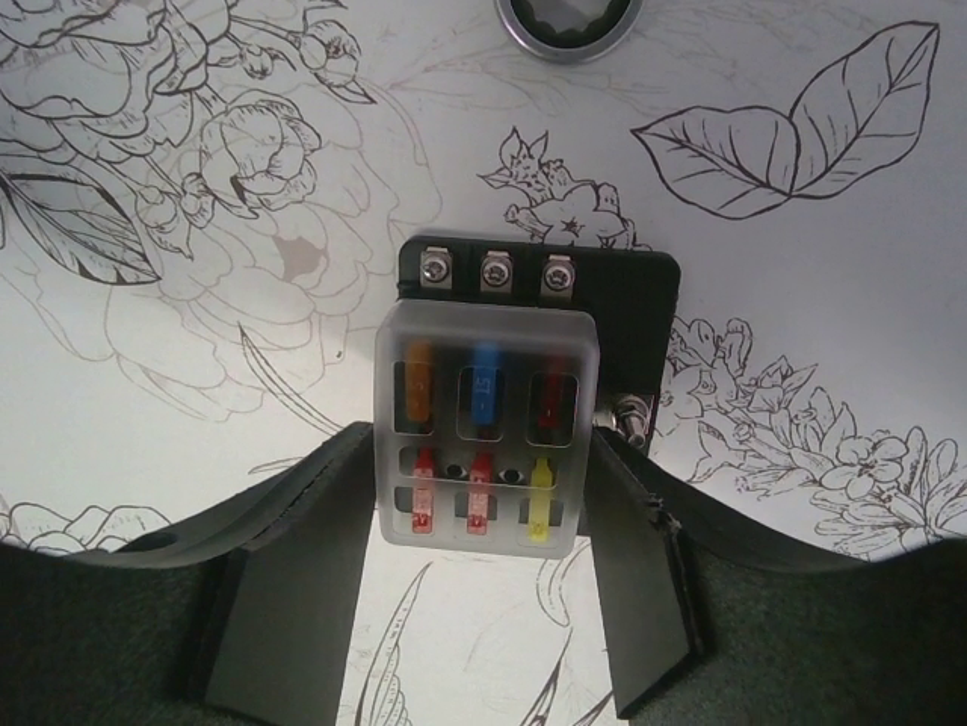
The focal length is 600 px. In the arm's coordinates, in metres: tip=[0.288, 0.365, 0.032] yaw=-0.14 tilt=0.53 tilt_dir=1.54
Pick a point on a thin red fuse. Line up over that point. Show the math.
Thin red fuse: pixel (481, 469)
Spot straight below the gripper: (465, 438)
Offset right in the picture ≈ 0.005 m
Offset up in the picture ≈ -0.002 m
Picture right, in the arm's axes = (cos(yaw), sin(yaw)) = (cos(-0.14), sin(-0.14)) = (0.990, -0.140)
Picture up, in the arm's axes = (-sin(yaw), cos(yaw)) = (0.140, 0.990)
Move = offset right * picture right + offset up * picture up = 0.005 * (0.990, -0.140) + (-0.002) * (0.140, 0.990) = (0.005, -0.003) m
Target = tip + move = (0.288, 0.365) + (0.005, -0.003) = (0.293, 0.362) m
Distance to move = sqrt(0.005^2 + (-0.003)^2) = 0.006 m
Lined up already (within 0.02 m)? 0.006 < 0.02, so yes
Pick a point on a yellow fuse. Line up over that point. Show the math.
Yellow fuse: pixel (541, 477)
Spot straight below the gripper: (465, 438)
Offset right in the picture ≈ 0.019 m
Offset up in the picture ≈ -0.004 m
Picture right, in the arm's axes = (cos(yaw), sin(yaw)) = (cos(-0.14), sin(-0.14)) = (0.990, -0.140)
Picture up, in the arm's axes = (-sin(yaw), cos(yaw)) = (0.140, 0.990)
Move = offset right * picture right + offset up * picture up = 0.019 * (0.990, -0.140) + (-0.004) * (0.140, 0.990) = (0.018, -0.007) m
Target = tip + move = (0.288, 0.365) + (0.018, -0.007) = (0.306, 0.358) m
Distance to move = sqrt(0.018^2 + (-0.007)^2) = 0.019 m
Lined up already (within 0.02 m)? 0.019 < 0.02, so yes
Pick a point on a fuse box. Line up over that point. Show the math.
Fuse box: pixel (485, 386)
Spot straight below the gripper: (465, 438)
Offset right in the picture ≈ 0.006 m
Offset up in the picture ≈ 0.019 m
Picture right, in the arm's axes = (cos(yaw), sin(yaw)) = (cos(-0.14), sin(-0.14)) = (0.990, -0.140)
Picture up, in the arm's axes = (-sin(yaw), cos(yaw)) = (0.140, 0.990)
Move = offset right * picture right + offset up * picture up = 0.006 * (0.990, -0.140) + 0.019 * (0.140, 0.990) = (0.009, 0.018) m
Target = tip + move = (0.288, 0.365) + (0.009, 0.018) = (0.297, 0.383) m
Distance to move = sqrt(0.009^2 + 0.018^2) = 0.02012 m
Lined up already (within 0.02 m)? 0.02012 >= 0.02, so no
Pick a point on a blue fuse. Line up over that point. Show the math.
Blue fuse: pixel (485, 354)
Spot straight below the gripper: (465, 438)
Offset right in the picture ≈ 0.006 m
Offset up in the picture ≈ 0.026 m
Picture right, in the arm's axes = (cos(yaw), sin(yaw)) = (cos(-0.14), sin(-0.14)) = (0.990, -0.140)
Picture up, in the arm's axes = (-sin(yaw), cos(yaw)) = (0.140, 0.990)
Move = offset right * picture right + offset up * picture up = 0.006 * (0.990, -0.140) + 0.026 * (0.140, 0.990) = (0.010, 0.025) m
Target = tip + move = (0.288, 0.365) + (0.010, 0.025) = (0.298, 0.390) m
Distance to move = sqrt(0.010^2 + 0.025^2) = 0.027 m
Lined up already (within 0.02 m)? 0.027 >= 0.02, so no
